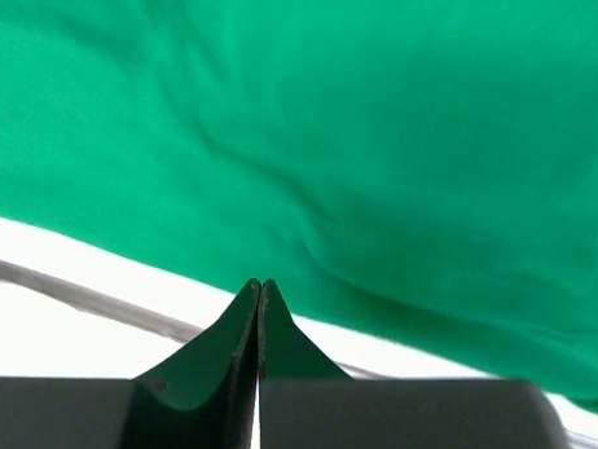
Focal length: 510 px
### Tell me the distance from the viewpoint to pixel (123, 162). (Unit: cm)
approximately 22.5 cm

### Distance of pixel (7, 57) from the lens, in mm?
approximately 216 mm

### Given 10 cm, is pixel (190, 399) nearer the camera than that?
yes

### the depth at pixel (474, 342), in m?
approximately 0.212 m

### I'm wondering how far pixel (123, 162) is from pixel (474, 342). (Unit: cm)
approximately 17.0 cm

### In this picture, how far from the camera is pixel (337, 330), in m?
approximately 0.240 m

